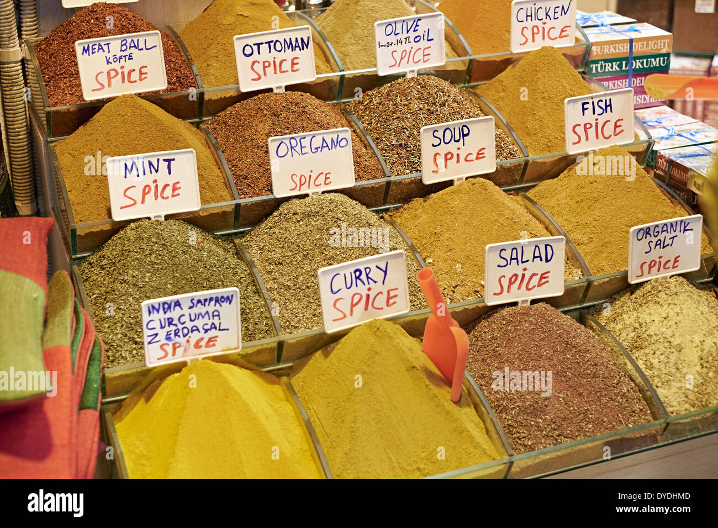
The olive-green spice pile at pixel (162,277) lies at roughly 5 ft from the camera.
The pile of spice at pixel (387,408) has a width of 1 ft.
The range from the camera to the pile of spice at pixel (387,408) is 5 ft.
